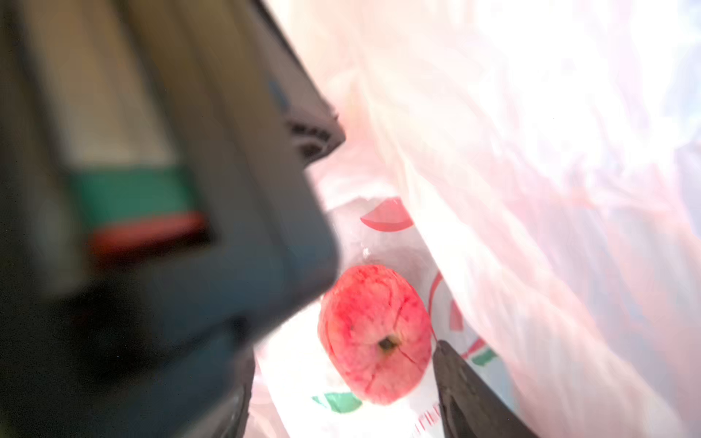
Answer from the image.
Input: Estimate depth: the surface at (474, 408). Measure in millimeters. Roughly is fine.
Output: 67 millimetres
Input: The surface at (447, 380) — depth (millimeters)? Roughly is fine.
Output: 82 millimetres
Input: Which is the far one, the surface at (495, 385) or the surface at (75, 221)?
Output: the surface at (495, 385)
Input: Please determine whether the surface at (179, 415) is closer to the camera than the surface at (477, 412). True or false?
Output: true
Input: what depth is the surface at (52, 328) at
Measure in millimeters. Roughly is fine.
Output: 26 millimetres
